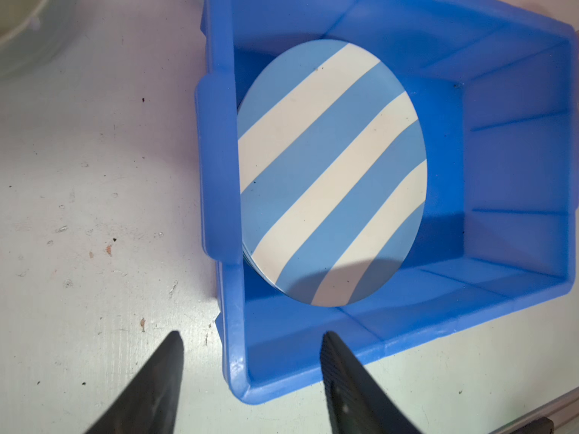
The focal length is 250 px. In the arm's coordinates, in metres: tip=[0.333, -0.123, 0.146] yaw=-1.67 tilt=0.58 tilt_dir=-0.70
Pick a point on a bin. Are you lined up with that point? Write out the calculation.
Bin: at (217, 177)
Spot straight below the gripper: (223, 308)
Gap right in the image ≈ -0.002 m
Gap up in the image ≈ 0.063 m
Image right, in the arm's axes = (cos(yaw), sin(yaw)) = (cos(-1.67), sin(-1.67)) = (-0.099, -0.995)
Image up, in the arm's axes = (-sin(yaw), cos(yaw)) = (0.995, -0.099)
Move = gap right × image right + gap up × image up = -0.002 × (-0.099, -0.995) + 0.063 × (0.995, -0.099) = (0.063, -0.004) m
New position = tip + move = (0.333, -0.123) + (0.063, -0.004) = (0.396, -0.127) m
Length of the move = √(0.063² + (-0.004)²) = 0.063 m
Lined up (within 0.02 m)? 0.063 ≥ 0.02, so no
